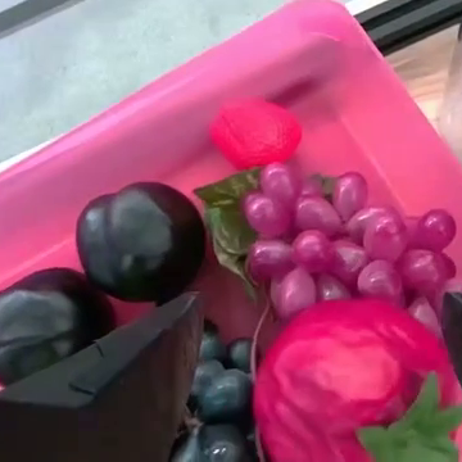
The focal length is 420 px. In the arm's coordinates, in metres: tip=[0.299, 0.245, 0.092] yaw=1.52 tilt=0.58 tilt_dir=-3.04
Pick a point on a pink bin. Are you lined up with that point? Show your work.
Pink bin: at (26, 193)
Spot straight below the gripper: (327, 311)
Gap right in the image ~ -0.135 m
Gap up in the image ~ 0.055 m
Image right, in the arm's axes = (cos(yaw), sin(yaw)) = (cos(1.52), sin(1.52)) = (0.051, 0.999)
Image up, in the arm's axes = (-sin(yaw), cos(yaw)) = (-0.999, 0.051)
Move = gap right * image right + gap up * image up = -0.135 * (0.051, 0.999) + 0.055 * (-0.999, 0.051) = (-0.062, -0.132) m
Target = tip + move = (0.299, 0.245) + (-0.062, -0.132) = (0.237, 0.113) m
Distance to move = sqrt((-0.062)**2 + (-0.132)**2) = 0.146 m
Lined up (within 0.02 m)? 0.146 >= 0.02, so no
